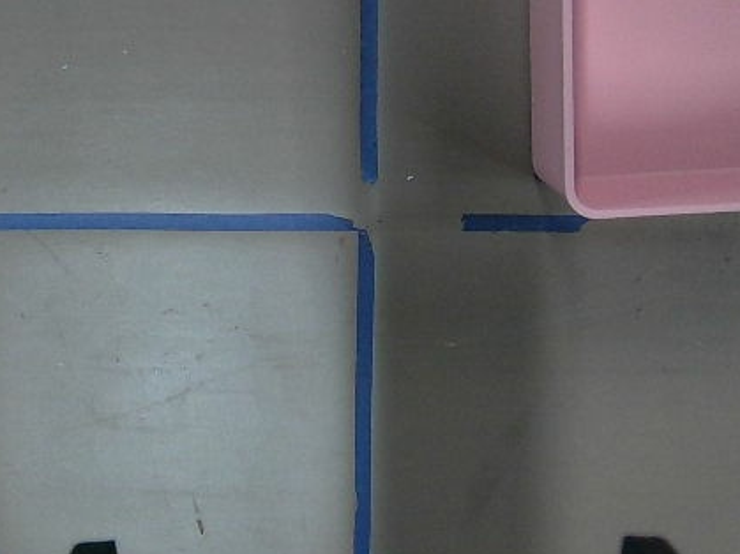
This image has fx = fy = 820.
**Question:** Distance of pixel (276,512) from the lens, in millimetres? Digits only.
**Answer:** 514

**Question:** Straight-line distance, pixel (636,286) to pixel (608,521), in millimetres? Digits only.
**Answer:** 149

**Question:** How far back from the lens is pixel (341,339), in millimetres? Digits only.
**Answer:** 495

